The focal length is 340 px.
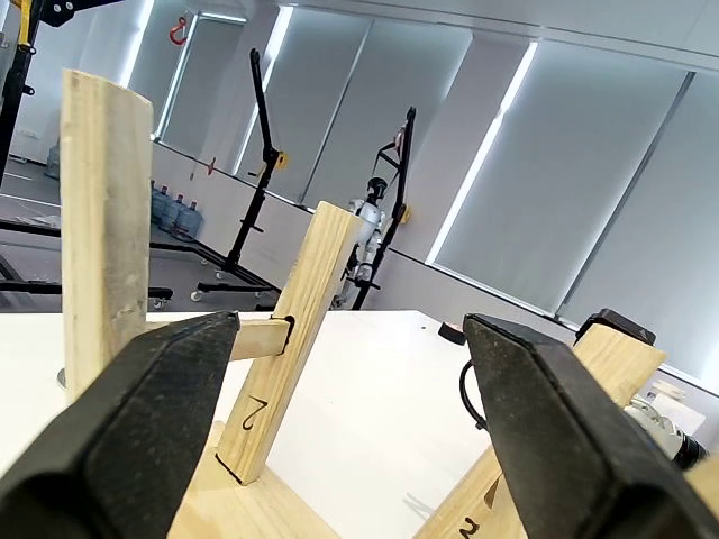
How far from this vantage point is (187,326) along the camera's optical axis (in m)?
0.08

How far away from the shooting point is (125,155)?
93 millimetres

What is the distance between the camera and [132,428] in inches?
2.21

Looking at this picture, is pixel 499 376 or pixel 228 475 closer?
pixel 499 376

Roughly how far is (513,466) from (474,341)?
0.102 ft

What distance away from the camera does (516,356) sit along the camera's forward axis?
0.07 m

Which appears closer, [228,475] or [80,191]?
[80,191]

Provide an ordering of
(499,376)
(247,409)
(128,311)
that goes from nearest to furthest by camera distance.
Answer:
1. (499,376)
2. (128,311)
3. (247,409)

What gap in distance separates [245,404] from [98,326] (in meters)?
0.11

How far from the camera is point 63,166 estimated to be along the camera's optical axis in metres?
0.09

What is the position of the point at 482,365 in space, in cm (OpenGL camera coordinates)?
(3.2, -1.8, -8.7)

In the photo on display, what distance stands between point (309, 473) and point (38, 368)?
0.25 meters

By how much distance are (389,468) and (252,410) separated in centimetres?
23.1

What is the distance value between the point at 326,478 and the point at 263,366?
18.3cm

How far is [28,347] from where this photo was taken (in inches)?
12.19

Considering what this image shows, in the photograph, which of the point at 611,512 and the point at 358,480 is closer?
the point at 611,512

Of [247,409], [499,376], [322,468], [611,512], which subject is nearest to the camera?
[611,512]

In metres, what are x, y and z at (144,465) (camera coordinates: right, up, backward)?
(-0.037, -0.030, -0.059)

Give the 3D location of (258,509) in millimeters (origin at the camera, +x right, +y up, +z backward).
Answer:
(-54, -117, -186)

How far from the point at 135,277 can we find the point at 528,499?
118mm

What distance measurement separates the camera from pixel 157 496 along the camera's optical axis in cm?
6.2

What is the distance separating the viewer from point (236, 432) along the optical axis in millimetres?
199

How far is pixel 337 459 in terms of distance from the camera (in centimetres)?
34.6
